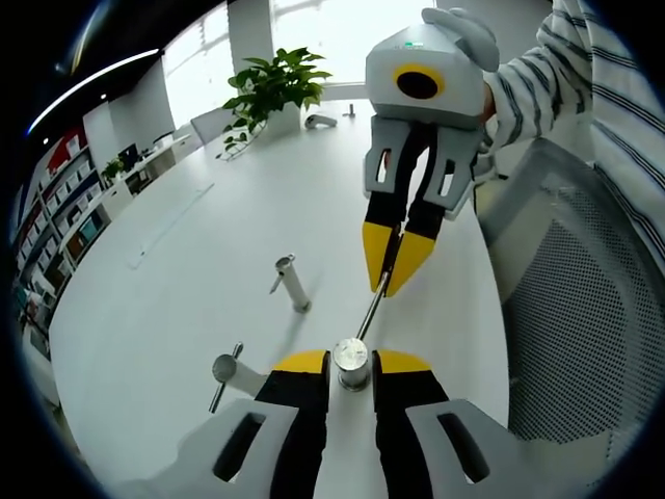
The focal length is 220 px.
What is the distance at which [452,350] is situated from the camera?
0.168 m

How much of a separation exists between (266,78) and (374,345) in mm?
898

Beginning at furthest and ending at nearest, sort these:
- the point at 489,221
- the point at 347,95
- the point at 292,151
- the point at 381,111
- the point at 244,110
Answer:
the point at 347,95
the point at 244,110
the point at 292,151
the point at 489,221
the point at 381,111

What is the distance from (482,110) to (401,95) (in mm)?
52

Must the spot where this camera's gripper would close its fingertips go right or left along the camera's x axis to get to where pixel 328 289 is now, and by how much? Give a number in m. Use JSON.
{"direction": "left", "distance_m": 0.023}

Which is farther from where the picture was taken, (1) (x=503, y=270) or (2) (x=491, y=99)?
(1) (x=503, y=270)

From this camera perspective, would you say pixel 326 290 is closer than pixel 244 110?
Yes

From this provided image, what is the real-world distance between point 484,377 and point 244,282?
0.891 feet

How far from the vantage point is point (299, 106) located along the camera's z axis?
610 mm

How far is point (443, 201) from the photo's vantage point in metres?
0.129

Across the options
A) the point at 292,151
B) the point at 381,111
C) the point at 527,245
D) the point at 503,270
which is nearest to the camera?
the point at 381,111

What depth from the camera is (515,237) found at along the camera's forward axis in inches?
9.42

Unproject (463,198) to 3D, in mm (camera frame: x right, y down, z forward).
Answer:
(75, -37, 126)

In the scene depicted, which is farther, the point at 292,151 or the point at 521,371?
the point at 292,151

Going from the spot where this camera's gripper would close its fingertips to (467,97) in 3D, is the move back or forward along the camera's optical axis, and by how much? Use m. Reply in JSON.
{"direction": "back", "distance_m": 0.027}

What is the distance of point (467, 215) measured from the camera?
0.302 meters

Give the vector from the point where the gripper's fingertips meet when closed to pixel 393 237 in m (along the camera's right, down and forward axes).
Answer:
(0.027, -0.070, 0.030)

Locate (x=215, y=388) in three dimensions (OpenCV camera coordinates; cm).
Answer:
(-12.4, 12.5, 15.1)

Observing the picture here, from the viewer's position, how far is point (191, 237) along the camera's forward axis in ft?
1.039

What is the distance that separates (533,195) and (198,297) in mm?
451

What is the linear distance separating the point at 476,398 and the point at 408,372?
0.119 metres

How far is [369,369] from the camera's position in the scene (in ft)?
0.542

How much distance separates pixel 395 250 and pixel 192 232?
1.194 feet

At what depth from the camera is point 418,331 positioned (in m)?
0.186

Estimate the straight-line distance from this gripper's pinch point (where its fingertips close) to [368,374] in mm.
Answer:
61

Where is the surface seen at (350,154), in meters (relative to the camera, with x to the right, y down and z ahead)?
(0.006, -0.245, 0.499)

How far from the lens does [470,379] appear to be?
146 millimetres
